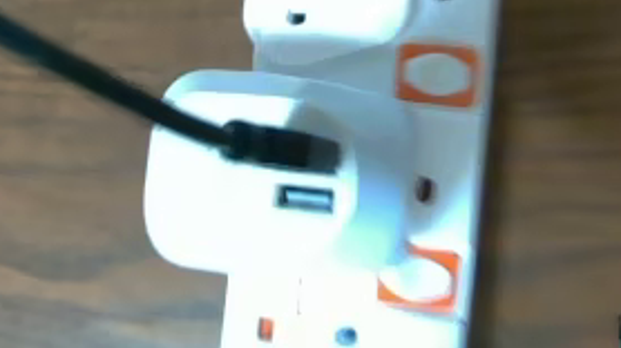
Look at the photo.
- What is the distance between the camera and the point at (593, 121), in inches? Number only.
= 8.4
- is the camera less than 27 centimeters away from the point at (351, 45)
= Yes
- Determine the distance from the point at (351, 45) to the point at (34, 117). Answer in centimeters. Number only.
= 13.0
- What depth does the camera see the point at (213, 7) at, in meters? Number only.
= 0.245
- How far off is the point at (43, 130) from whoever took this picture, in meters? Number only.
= 0.260
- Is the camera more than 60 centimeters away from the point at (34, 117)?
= No
